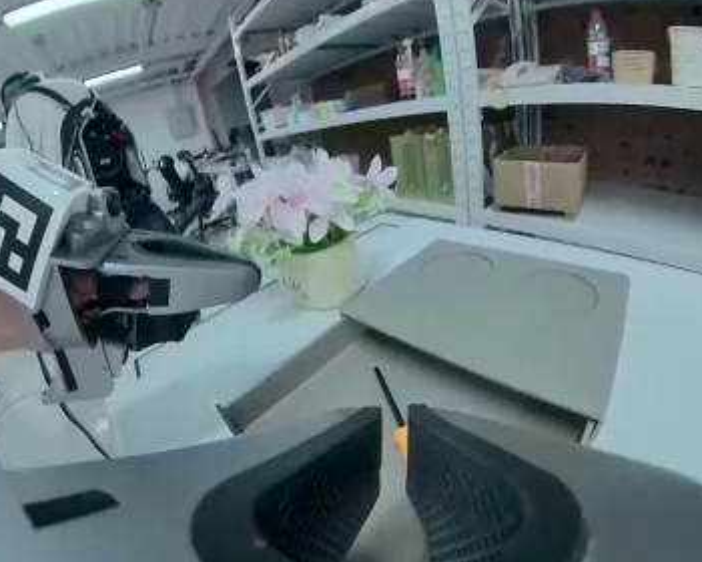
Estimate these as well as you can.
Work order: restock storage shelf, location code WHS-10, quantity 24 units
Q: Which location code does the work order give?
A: WHS-10
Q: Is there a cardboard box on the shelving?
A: Yes, a brown cardboard box sits on one of the shelves.
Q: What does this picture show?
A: A gripper reaches toward a thin dark-tipped tool in an open grey drawer on a white table, with potted pink flowers and metal shelves behind it.
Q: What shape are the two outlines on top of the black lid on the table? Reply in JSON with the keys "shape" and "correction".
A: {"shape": "round", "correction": "The lid is grey, not black."}
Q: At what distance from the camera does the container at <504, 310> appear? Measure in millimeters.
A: 245
